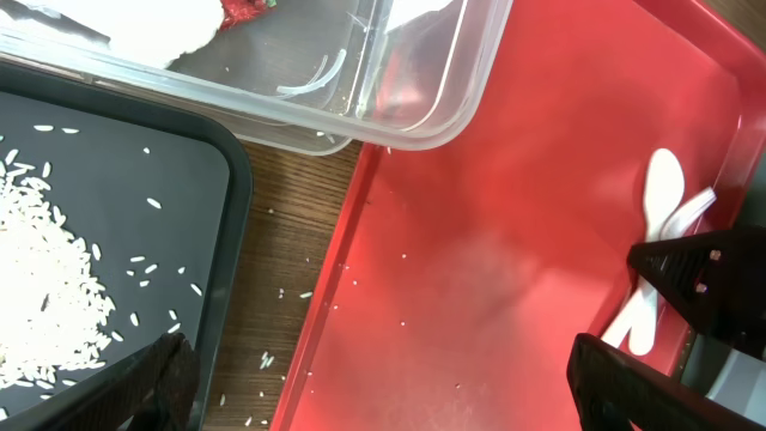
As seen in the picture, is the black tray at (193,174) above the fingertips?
yes
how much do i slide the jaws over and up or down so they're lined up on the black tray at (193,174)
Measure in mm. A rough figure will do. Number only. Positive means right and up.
[-88, +11]
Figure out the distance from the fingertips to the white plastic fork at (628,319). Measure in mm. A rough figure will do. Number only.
265
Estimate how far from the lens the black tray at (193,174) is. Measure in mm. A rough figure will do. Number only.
179
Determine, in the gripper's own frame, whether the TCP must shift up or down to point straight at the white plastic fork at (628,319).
down
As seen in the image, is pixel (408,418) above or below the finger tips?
below
